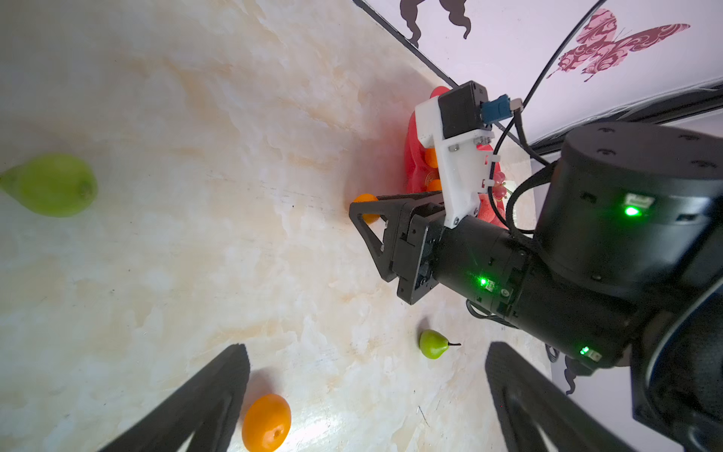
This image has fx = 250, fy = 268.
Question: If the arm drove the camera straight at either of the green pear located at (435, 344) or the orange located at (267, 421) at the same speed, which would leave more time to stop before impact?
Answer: The green pear

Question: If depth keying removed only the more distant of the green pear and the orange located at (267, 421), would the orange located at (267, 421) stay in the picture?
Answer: Yes

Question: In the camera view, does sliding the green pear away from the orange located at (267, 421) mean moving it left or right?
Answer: Right

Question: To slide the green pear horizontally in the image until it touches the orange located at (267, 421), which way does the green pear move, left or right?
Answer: Left

